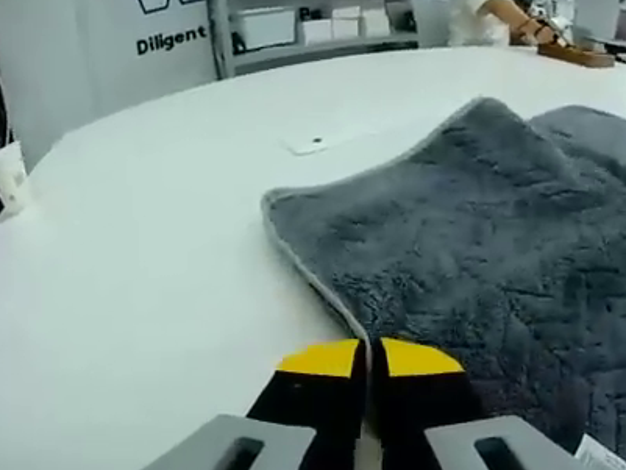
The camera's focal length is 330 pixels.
Is it the case that the surface at (184, 352) is closer to the camera than the surface at (245, 172)? True or false? -> True.
Is it the case that the surface at (490, 19) is closer to the camera than the surface at (289, 230)? True or false? -> False.
Is it the case that the surface at (264, 7) is closer to the camera than the surface at (195, 119)? True or false? -> False.
Find the depth of the surface at (278, 13). Tell me briefly. -> 184.2 cm from the camera.
In three-dimensional space, how far apart are the surface at (245, 172) and the surface at (184, 352)? Tell me briefly. -> Close to 19.5 cm.
